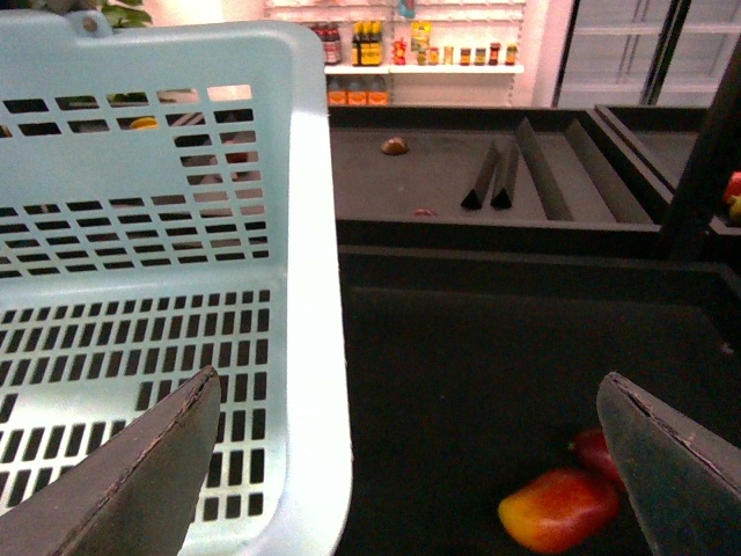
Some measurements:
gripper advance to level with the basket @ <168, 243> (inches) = 10.0
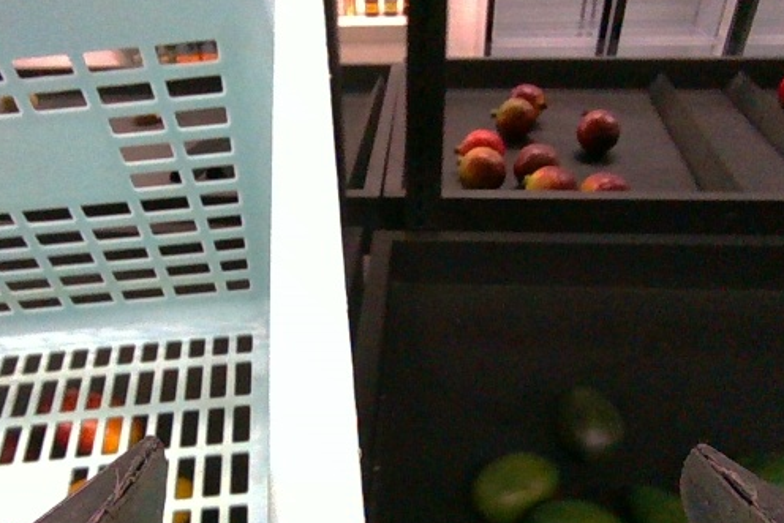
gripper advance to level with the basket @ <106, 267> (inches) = 8.9
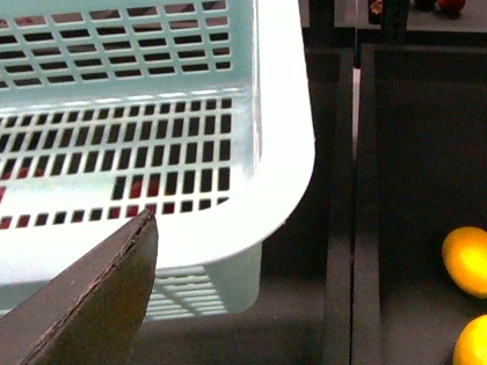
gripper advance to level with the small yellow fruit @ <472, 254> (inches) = 11.0
